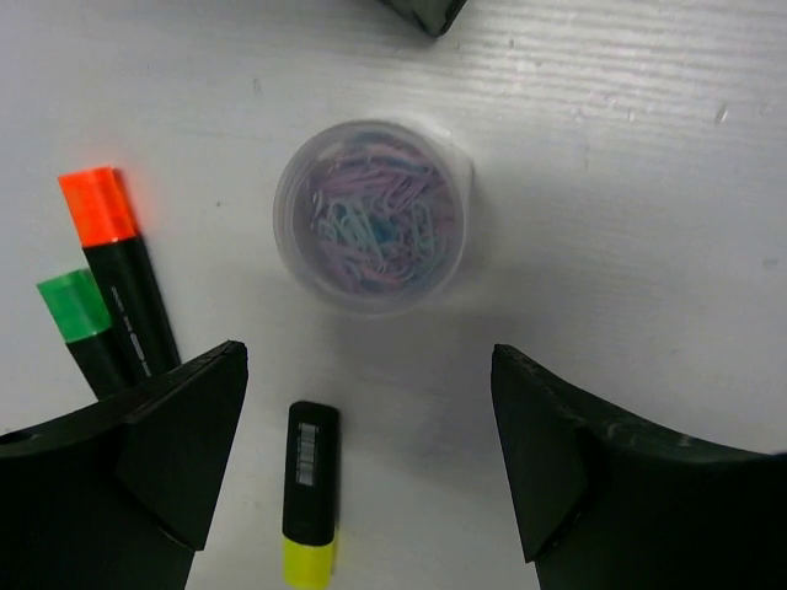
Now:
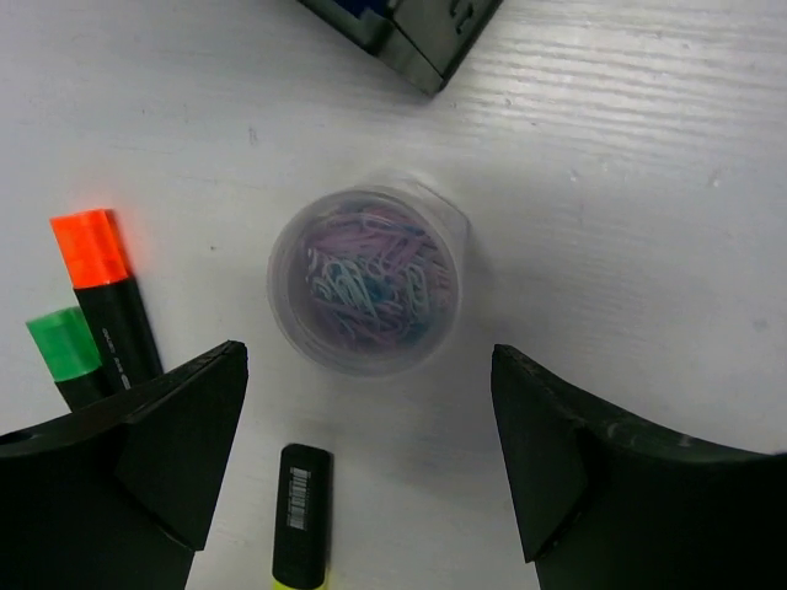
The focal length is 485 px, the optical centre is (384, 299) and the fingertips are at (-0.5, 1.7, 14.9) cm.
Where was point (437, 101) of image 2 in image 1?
[440, 43]
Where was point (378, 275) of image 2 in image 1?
[383, 214]
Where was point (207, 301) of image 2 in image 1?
[212, 259]
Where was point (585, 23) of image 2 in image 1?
out of view
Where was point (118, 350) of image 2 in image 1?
[127, 309]
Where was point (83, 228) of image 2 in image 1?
[90, 185]
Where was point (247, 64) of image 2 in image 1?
[250, 12]
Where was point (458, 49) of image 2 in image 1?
out of view
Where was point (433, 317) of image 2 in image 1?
[437, 258]
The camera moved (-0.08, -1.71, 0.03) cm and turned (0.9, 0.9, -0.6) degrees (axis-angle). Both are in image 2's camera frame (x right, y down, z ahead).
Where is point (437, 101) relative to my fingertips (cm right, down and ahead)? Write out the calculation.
Match in image 1: (440, 43)
Lens distortion: small
With the camera's turn undone = (440, 43) rotated by (-0.9, -0.9, 0.6) degrees = (434, 54)
Disparity in y = 54 - 101 = -47 px
Pixels from centre = 54 - 299 = -245 px
Depth = (focal length × move down - pixels from centre × move ahead) / disparity = (485 × (-1.71) - (-245) × 0.03) / (-47) = (-829.35 - (-7.35)) / (-47) = -822 / (-47) = 17.5 cm
Right of the camera = (x - centre x) × depth / focal length = (437 - 384) × 17.5 / 485 = 1.9 cm
Down from the camera = (y - centre y) × depth / focal length = (101 - 299) × 17.5 / 485 = -7.1 cm
From the fingertips = (right, down, depth) - fingertips = (1.9, -7.1, 17.5) - (-0.5, 1.7, 14.9) = (2.4, -8.8, 2.6) cm
Is that point where the fingertips would close? no
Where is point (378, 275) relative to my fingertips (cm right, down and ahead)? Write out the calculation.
Match in image 1: (383, 214)
Lens distortion: small
With the camera's turn undone = (383, 214) rotated by (-0.9, -0.9, 0.6) degrees = (376, 222)
Disparity in y = 222 - 275 = -53 px
Pixels from centre = 222 - 299 = -77 px
Depth = (focal length × move down - pixels from centre × move ahead) / disparity = (485 × (-1.71) - (-77) × 0.03) / (-53) = (-829.35 - (-2.31)) / (-53) = -827.04 / (-53) = 15.6 cm
Right of the camera = (x - centre x) × depth / focal length = (378 - 384) × 15.6 / 485 = -0.2 cm
Down from the camera = (y - centre y) × depth / focal length = (275 - 299) × 15.6 / 485 = -0.8 cm
From the fingertips = (right, down, depth) - fingertips = (-0.2, -0.8, 15.6) - (-0.5, 1.7, 14.9) = (0.3, -2.5, 0.7) cm
Is that point where the fingertips would close? no
